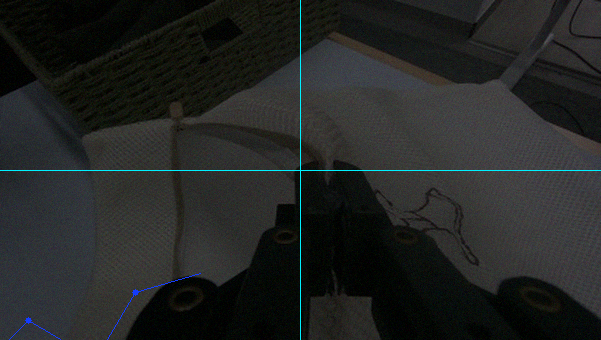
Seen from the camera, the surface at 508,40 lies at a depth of 1495 millimetres.
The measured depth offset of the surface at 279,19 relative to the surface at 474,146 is 62 millimetres.
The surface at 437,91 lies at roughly 366 millimetres from the camera.
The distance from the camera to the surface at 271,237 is 72 millimetres.
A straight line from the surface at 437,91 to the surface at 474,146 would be 85 millimetres long.
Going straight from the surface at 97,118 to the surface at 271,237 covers 294 millimetres.
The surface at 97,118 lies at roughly 291 millimetres from the camera.
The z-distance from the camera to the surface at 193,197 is 217 millimetres.
